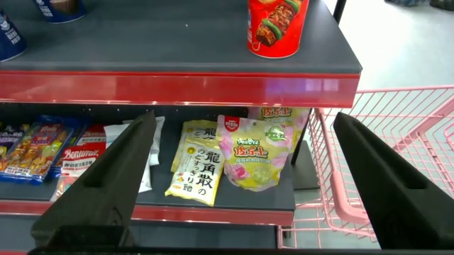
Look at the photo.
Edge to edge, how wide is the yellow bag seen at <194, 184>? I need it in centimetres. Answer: About 12.0 centimetres across.
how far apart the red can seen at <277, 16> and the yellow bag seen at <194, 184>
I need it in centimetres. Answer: That's roughly 48.5 centimetres.
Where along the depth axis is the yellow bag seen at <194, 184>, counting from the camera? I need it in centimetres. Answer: It's 62.0 centimetres away.
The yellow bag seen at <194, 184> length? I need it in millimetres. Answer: Roughly 182 millimetres.
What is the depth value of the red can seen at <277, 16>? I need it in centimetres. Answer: Roughly 24.0 centimetres.
